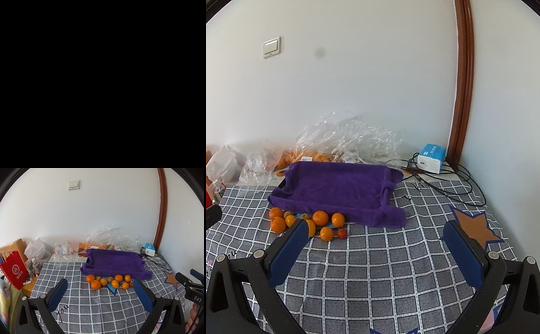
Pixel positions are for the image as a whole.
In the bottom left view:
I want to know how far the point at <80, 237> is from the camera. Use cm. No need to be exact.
62
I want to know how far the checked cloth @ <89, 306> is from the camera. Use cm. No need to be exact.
25
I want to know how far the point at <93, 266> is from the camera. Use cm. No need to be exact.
43
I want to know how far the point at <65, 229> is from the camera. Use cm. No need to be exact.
57
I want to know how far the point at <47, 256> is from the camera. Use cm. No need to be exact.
56
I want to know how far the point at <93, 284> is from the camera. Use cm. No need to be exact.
31
